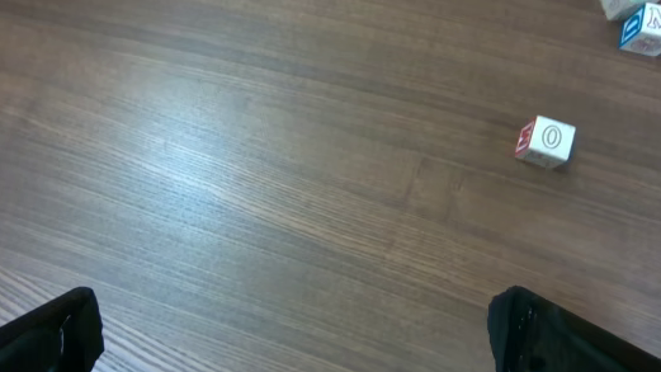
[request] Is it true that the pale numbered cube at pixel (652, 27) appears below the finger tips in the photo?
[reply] no
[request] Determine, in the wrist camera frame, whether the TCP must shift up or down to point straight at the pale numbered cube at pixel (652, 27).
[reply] up
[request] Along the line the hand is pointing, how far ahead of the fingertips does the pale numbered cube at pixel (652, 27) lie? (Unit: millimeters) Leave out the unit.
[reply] 287
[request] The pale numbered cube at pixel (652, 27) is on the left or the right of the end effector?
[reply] right
